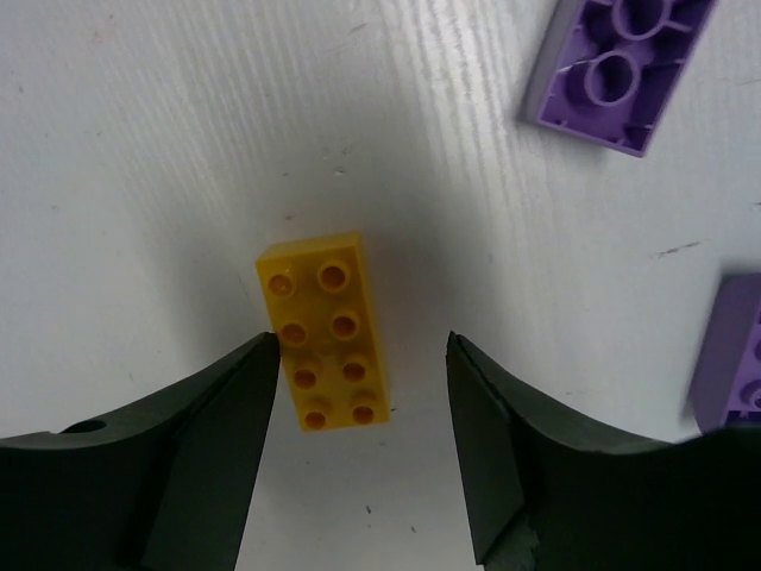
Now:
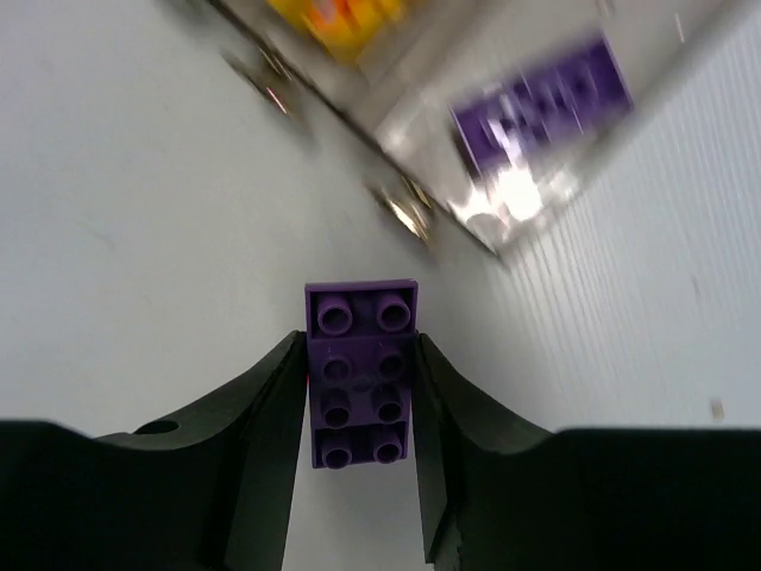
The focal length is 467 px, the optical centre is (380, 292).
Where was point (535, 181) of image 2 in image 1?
out of view
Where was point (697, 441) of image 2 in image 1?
on the gripper
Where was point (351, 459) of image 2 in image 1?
moved
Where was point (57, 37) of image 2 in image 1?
out of view
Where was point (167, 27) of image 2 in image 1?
out of view
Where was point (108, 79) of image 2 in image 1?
out of view
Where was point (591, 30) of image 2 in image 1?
out of view
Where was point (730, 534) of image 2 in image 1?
on the gripper
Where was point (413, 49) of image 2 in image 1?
out of view
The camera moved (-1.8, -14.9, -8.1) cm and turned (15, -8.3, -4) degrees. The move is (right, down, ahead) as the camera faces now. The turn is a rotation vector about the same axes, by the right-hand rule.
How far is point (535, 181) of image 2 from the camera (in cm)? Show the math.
Same point in image 1: out of view, so can't triangulate
Depth by eye: about 20.8 cm
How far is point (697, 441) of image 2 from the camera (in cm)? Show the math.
Same point in image 1: it moves with the camera, so can't triangulate
Depth by eye: about 3.3 cm
